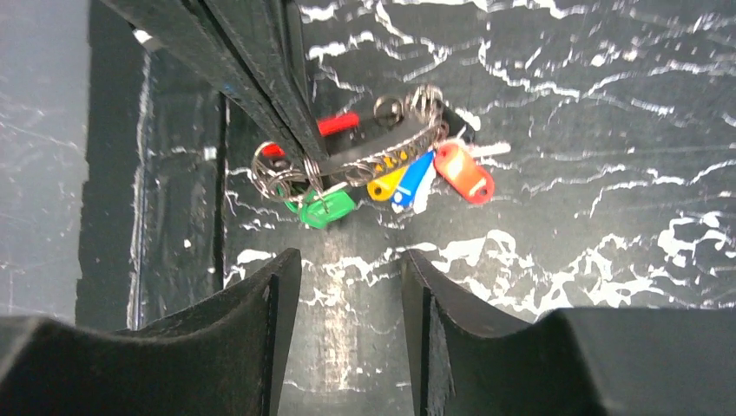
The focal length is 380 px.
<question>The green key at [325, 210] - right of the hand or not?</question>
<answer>No.</answer>
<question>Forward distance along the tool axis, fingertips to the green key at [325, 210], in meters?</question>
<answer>0.043 meters.</answer>
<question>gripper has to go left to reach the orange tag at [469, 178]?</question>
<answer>No.</answer>
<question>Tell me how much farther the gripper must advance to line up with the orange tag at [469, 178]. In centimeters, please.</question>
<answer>9.9 centimeters.</answer>
